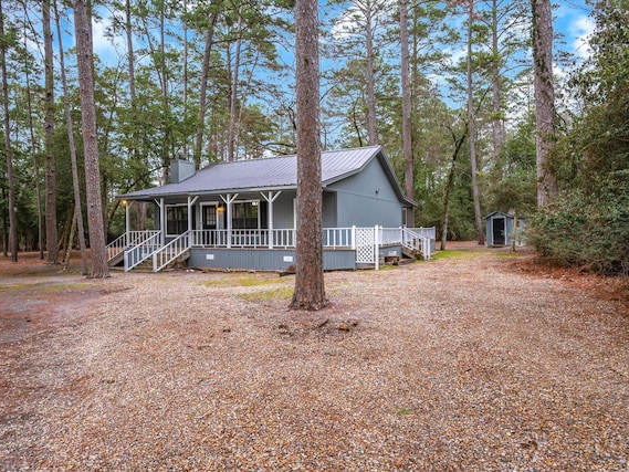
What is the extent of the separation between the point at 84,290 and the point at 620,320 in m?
10.4

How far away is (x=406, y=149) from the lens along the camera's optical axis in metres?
18.1

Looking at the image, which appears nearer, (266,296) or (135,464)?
(135,464)

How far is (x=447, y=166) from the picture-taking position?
30777 millimetres

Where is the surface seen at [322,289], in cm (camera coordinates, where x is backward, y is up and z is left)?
(-592, -85, -12)

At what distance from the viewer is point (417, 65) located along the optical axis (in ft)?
76.6

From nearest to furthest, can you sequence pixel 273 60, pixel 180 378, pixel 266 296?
pixel 180 378
pixel 266 296
pixel 273 60

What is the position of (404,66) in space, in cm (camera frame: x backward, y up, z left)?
(-1739, 796, -421)

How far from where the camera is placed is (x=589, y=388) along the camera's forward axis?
304cm

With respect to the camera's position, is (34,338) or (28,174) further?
(28,174)

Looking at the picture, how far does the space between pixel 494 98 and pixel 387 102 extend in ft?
21.5

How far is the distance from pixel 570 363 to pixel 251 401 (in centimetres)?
305

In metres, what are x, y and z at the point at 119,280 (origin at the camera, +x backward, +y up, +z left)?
(-10.73, -1.29, 5.70)

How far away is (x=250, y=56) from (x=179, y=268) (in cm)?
1494

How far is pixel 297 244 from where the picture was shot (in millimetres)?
5822

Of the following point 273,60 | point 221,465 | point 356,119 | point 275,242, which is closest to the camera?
point 221,465

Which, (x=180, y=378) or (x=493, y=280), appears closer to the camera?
(x=180, y=378)

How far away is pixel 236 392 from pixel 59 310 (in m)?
5.26

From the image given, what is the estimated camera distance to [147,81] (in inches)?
861

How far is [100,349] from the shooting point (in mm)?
4352

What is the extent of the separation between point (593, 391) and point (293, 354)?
2680 mm

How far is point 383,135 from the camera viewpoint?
27.5 meters

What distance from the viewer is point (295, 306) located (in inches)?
231
